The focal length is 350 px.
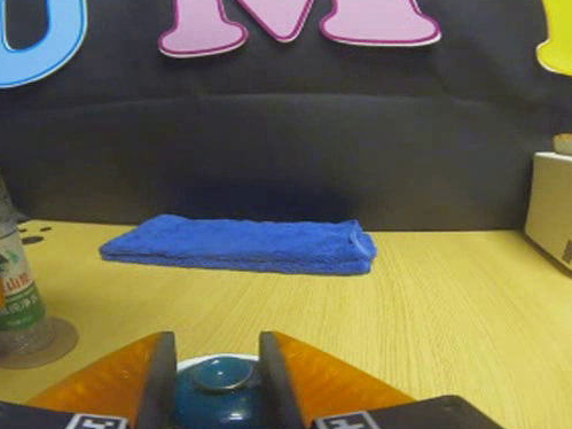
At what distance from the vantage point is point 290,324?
28.2 cm

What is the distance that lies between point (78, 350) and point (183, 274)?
17.3 cm

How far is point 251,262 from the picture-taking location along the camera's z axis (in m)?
0.399

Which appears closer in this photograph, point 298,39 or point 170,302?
point 170,302

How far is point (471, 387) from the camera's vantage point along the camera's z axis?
0.582 feet

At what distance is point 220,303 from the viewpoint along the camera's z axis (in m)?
0.317

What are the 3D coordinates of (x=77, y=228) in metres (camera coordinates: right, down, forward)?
(-0.368, 0.028, 0.540)

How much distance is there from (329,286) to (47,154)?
0.528m

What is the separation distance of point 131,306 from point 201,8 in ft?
1.402

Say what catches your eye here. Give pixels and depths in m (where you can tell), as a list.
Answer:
- blue lid [218,403]
- folded blue towel [241,244]: 0.428 m

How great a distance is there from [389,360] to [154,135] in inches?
17.63

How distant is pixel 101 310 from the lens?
0.283 m

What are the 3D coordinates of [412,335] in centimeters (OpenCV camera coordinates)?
(10.9, 10.9, 25.4)

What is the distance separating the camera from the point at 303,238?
1.477 ft

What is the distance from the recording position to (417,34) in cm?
37.3

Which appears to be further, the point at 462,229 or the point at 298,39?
the point at 462,229

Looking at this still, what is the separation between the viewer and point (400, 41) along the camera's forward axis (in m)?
0.382

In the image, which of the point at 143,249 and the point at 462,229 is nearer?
the point at 143,249
